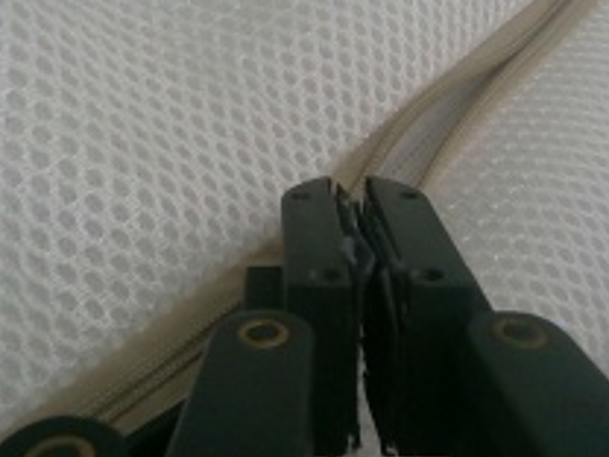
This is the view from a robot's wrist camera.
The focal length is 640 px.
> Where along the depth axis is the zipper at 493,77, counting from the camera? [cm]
13.7
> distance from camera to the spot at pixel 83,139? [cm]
9.1
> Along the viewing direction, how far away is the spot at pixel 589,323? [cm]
10.6
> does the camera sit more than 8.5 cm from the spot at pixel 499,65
Yes.
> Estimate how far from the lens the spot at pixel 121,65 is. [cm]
9.7
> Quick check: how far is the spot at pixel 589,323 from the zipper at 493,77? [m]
0.058
